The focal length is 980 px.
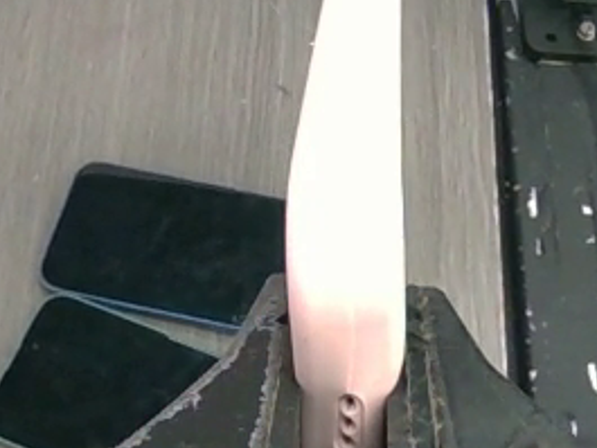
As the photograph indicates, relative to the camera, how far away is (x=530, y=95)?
52.7 centimetres

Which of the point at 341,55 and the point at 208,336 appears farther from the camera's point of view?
the point at 208,336

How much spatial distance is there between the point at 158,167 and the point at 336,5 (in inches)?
14.55

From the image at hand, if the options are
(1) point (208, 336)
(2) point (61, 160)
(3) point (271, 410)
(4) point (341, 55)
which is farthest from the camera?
(2) point (61, 160)

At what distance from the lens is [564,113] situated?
20.55 inches

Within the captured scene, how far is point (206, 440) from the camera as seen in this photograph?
8.7 centimetres

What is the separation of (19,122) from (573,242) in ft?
0.954

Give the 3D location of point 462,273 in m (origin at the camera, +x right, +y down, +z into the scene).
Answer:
(0.083, 0.024, 0.482)

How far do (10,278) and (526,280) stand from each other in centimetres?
25.0

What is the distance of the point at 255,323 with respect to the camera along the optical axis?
0.405 feet

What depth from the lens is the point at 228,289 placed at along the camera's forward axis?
46.7 cm

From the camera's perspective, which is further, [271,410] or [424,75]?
[424,75]

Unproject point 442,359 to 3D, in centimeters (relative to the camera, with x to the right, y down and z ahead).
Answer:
(1.6, 1.5, 10.7)

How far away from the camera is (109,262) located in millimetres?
471

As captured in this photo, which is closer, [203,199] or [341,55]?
[341,55]

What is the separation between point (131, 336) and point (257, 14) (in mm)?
198

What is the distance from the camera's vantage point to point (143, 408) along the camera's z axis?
442 millimetres

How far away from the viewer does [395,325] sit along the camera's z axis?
10.0 centimetres

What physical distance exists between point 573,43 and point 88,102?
266mm

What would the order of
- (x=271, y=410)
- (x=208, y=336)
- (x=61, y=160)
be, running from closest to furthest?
(x=271, y=410) → (x=208, y=336) → (x=61, y=160)

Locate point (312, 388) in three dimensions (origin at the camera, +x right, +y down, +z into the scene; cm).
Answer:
(0.2, 1.7, 10.2)

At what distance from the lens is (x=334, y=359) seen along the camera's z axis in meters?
0.099

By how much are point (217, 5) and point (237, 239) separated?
0.148m
